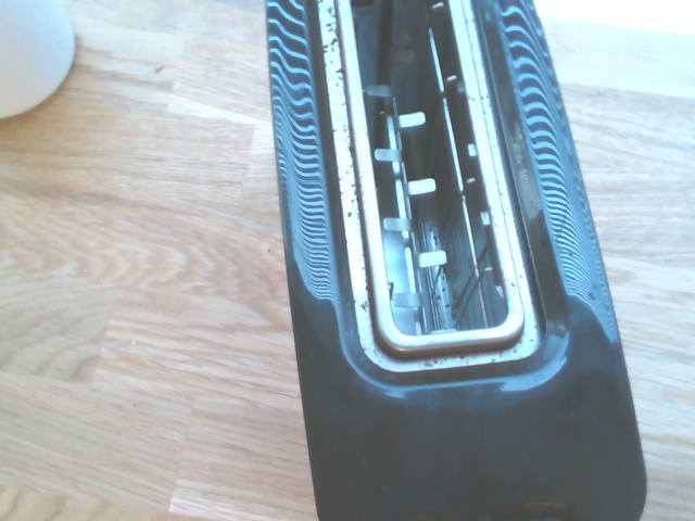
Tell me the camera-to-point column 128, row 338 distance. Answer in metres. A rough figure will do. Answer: 0.30 meters
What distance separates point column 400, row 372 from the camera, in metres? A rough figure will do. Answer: 0.15 meters
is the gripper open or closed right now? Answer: i can't tell, since no gripper fingers are visible in the photo.
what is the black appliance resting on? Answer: a light wooden surface
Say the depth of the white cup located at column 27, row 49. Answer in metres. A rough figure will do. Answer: 0.31 meters
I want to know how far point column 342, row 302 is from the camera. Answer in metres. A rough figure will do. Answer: 0.16 meters
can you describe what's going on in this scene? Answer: a black toaster with a long metal-rimmed slot sits on a light wooden surface, seen from above. there are dark crumbs or specks around the slot, and part of a white rounded object shows in the top left corner.
